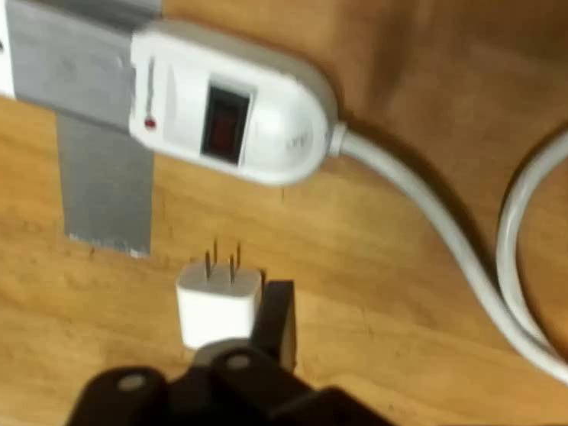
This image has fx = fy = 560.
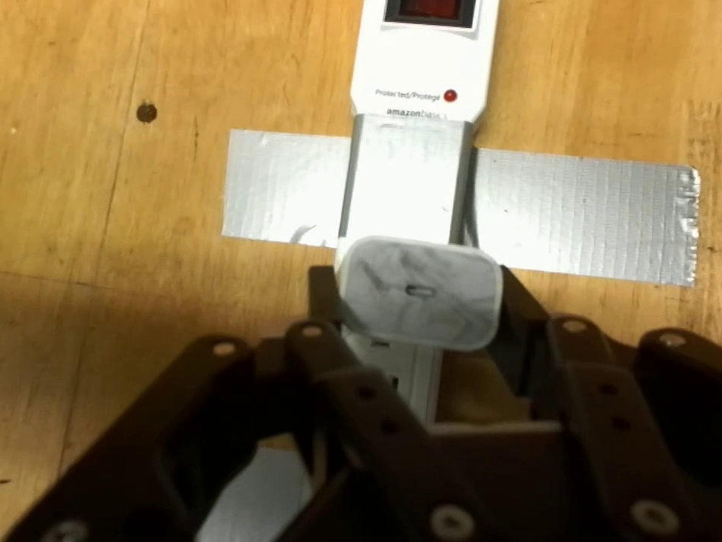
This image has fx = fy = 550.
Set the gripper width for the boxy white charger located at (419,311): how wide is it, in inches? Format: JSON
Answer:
{"result_in": 1.1}
